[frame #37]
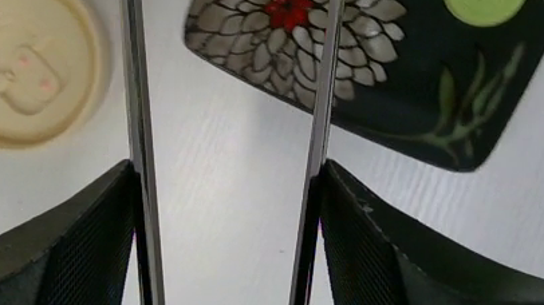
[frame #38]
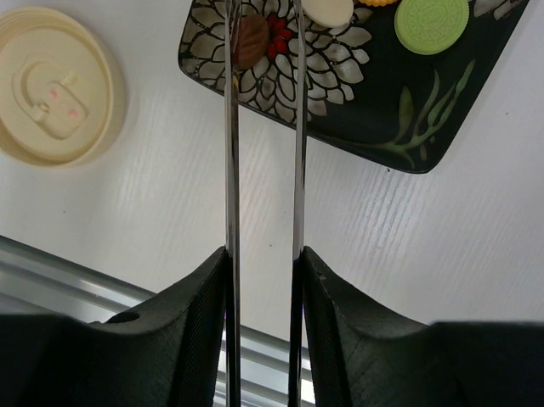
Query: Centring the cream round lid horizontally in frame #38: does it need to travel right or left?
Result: right
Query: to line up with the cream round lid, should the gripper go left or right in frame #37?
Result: left
